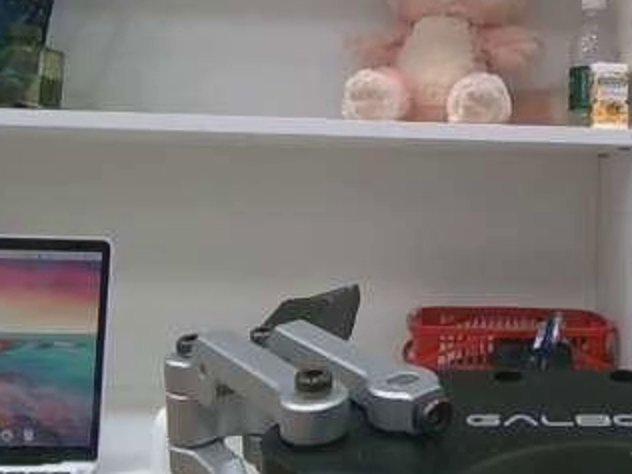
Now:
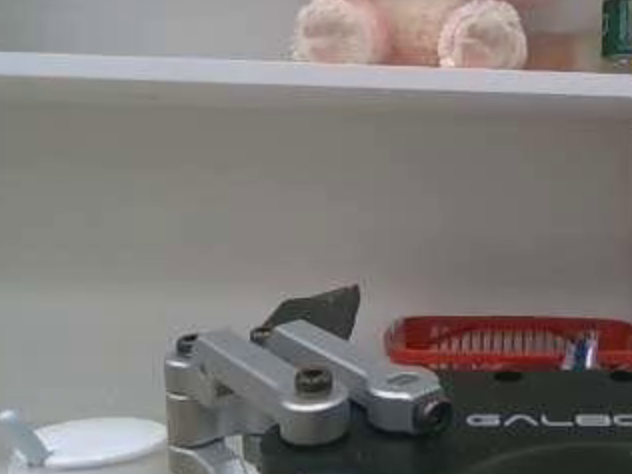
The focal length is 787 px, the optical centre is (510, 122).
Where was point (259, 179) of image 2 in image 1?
[309, 201]
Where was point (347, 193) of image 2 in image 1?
[376, 211]
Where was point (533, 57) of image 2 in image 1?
[516, 111]
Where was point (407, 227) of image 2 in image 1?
[422, 238]
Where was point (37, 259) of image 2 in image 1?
[140, 262]
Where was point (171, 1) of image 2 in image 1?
[241, 64]
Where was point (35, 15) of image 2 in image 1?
[138, 75]
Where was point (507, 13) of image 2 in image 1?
[496, 82]
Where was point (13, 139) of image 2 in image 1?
[121, 170]
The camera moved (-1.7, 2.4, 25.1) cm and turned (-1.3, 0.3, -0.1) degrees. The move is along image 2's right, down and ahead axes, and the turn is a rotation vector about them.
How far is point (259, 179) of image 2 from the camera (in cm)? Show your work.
In image 1: (309, 201)
Lens distortion: small
With the camera's turn undone = (309, 201) rotated by (1.3, -0.3, 0.1) degrees = (305, 183)
Shift in x = 305 - 259 = 46 px
Pixels from centre = 305 - 510 = -205 px
Depth = (focal length * move right - pixels from centre * move ahead) / shift = (787 * (-1.7) - (-205) * 25.1) / 46 = (-1337.9 - (-5145.5)) / 46 = 3807.6 / 46 = 82.8 cm
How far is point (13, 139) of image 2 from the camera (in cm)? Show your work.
In image 1: (121, 170)
Lens distortion: too large to triangulate
Estimated depth ~ 80.3 cm
